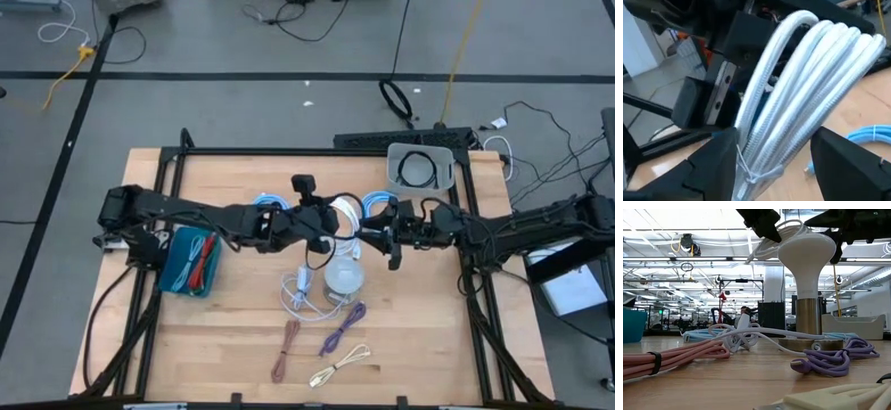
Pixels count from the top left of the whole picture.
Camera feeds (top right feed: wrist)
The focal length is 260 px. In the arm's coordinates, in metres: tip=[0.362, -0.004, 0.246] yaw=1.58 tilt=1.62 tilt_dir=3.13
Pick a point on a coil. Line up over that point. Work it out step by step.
Coil: at (811, 74)
Going straight down, the gripper lands at: (772, 135)
Gap right in the image: about 0.024 m
Gap up in the image: about 0.000 m
Image right, in the arm's axes = (cos(yaw), sin(yaw)) = (cos(1.58), sin(1.58)) = (-0.009, 1.000)
Image up, in the arm's axes = (-sin(yaw), cos(yaw)) = (-1.000, -0.009)
Move = gap right * image right + gap up * image up = 0.024 * (-0.009, 1.000) + 0.000 * (-1.000, -0.009) = (0.000, 0.024) m
New position = tip + move = (0.362, -0.004) + (0.000, 0.024) = (0.362, 0.020) m
Length of the move = sqrt(0.000^2 + 0.024^2) = 0.024 m
Lined up to begin with (within 0.02 m)? 0.024 >= 0.02, so no
